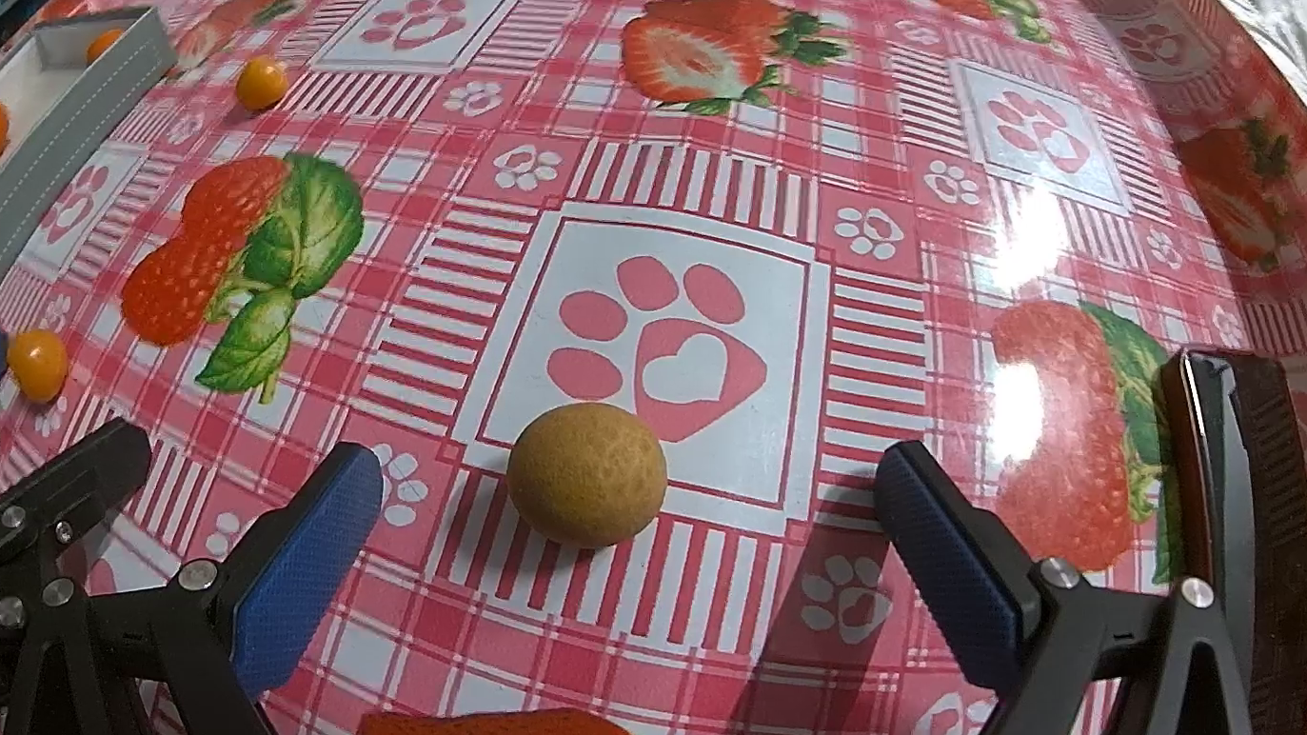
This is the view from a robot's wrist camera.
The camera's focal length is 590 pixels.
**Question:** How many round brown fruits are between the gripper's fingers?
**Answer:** One

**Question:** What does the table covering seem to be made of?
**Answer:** It seems to be made of shiny plastic or vinyl.

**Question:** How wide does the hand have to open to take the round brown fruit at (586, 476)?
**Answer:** Roughly 0.027 m

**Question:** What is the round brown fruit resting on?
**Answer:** A pink and white patterned tablecloth

